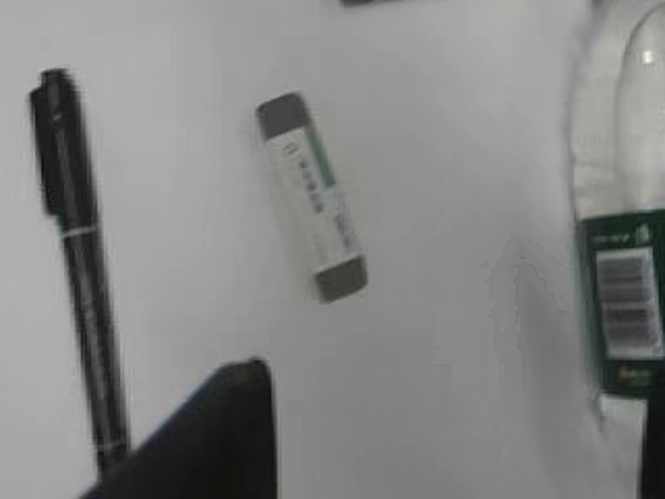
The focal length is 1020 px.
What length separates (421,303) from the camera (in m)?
0.332

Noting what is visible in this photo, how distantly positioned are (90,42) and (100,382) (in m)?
0.105

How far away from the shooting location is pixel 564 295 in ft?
1.104

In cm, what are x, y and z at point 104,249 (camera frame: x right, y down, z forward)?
(-7.0, 0.0, 32.5)

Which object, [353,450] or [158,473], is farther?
[353,450]

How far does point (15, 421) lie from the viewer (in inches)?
12.67

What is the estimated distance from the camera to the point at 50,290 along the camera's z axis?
32.3cm

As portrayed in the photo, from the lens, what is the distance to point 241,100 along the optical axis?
1.080ft

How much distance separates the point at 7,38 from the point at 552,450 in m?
0.216

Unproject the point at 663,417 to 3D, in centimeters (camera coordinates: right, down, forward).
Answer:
(3.5, 1.8, 10.7)

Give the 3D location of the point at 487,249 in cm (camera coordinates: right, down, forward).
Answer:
(5.1, 0.0, 33.5)

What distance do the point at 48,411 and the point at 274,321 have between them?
0.071m

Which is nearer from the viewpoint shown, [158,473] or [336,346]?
[158,473]

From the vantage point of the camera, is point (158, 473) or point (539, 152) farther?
point (539, 152)

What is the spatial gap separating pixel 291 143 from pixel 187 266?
50 millimetres

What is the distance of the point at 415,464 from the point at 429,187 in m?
0.089

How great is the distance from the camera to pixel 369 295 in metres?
0.331

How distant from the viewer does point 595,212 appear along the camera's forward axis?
309 mm

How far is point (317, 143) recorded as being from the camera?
321 mm

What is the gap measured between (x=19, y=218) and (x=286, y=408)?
0.100m

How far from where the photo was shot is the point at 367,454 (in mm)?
330
